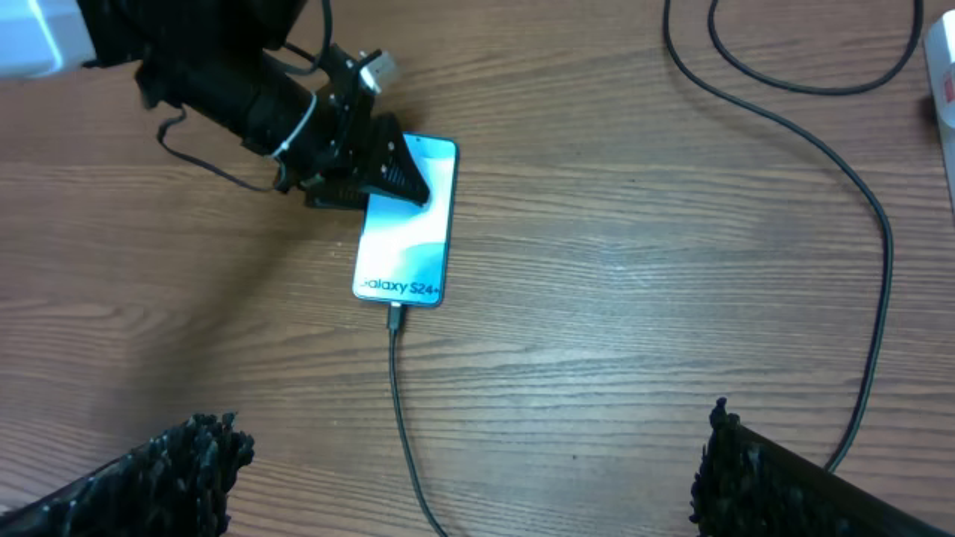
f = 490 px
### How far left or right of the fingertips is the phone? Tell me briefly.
Just about 6.1 centimetres left.

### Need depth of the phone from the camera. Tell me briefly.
Roughly 43.2 centimetres from the viewpoint.

